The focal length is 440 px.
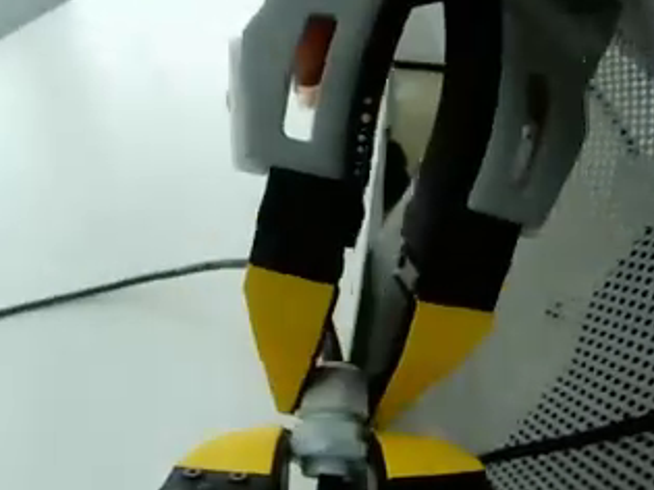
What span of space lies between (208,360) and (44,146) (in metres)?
0.38

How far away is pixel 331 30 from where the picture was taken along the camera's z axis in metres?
0.08

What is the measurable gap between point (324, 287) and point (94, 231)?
31.5 centimetres

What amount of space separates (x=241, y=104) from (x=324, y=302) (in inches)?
1.80

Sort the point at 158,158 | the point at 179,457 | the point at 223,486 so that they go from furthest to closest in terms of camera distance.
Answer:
the point at 158,158, the point at 179,457, the point at 223,486

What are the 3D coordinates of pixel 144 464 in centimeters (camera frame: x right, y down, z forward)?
(-10.1, 12.3, 20.9)

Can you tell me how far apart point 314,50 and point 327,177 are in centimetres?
2.7

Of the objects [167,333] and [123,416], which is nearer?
[123,416]

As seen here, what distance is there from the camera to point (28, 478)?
19.2 centimetres

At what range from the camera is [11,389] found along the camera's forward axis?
0.23m

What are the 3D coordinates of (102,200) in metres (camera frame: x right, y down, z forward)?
(-0.207, -0.040, 0.368)

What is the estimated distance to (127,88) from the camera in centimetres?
54.0

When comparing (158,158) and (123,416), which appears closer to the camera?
(123,416)

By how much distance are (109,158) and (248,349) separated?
11.16 inches

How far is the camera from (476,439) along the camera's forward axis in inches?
8.36

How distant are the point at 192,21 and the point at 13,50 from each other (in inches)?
20.38

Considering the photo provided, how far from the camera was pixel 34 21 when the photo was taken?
1.01 m

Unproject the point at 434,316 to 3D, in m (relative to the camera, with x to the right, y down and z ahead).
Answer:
(0.025, 0.017, 0.100)

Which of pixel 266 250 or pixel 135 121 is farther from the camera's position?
pixel 135 121

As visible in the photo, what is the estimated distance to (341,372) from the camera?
120mm

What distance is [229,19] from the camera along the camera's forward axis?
2.374 ft

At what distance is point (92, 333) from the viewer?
26.9 cm

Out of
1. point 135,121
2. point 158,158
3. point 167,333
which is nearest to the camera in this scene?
point 167,333
